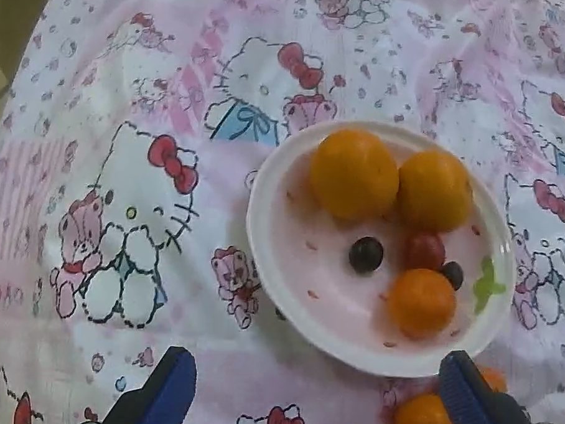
How far from the camera would you say the tangerine located at (353, 170) is, in centimeters? Leave out the unit. Answer: 23.7
Between the tangerine located at (353, 170) and the cloth located at (277, 1), how far is it, in centimeters? Leave out the unit. Answer: 26.5
When you look at this picture and think about how far things are from the camera, which would you say is nearer, the plate located at (301, 246) or the cloth located at (277, 1)? Answer: plate
Quick check: width of the tangerine located at (353, 170), in centimeters? Leave out the unit. Answer: 5.9
